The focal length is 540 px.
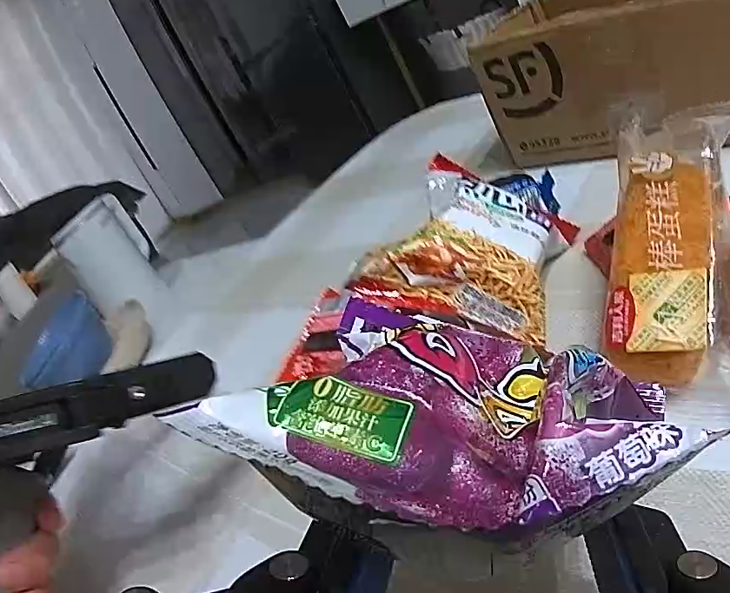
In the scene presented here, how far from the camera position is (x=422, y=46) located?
1.97 m

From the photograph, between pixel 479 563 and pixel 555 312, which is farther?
pixel 555 312

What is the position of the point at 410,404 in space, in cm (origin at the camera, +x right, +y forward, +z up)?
(0.7, 8.2, -1.7)

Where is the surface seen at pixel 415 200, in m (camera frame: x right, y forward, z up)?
(0.044, 0.477, 0.087)

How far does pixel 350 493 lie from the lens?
72mm

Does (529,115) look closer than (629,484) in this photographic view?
No

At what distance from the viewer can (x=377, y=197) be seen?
1.761ft

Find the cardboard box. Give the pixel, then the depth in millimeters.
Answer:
[638, 56], 288 millimeters

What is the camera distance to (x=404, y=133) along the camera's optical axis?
2.321 ft

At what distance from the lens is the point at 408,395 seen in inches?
3.27

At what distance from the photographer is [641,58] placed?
28.7 centimetres

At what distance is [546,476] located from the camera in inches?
2.80

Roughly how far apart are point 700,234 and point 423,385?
5.64 inches

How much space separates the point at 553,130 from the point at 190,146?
329.0 centimetres

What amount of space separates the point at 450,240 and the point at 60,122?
4.03 m

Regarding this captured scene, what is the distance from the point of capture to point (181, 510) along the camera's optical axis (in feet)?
0.92

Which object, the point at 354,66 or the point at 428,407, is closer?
the point at 428,407

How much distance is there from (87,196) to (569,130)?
6.641ft
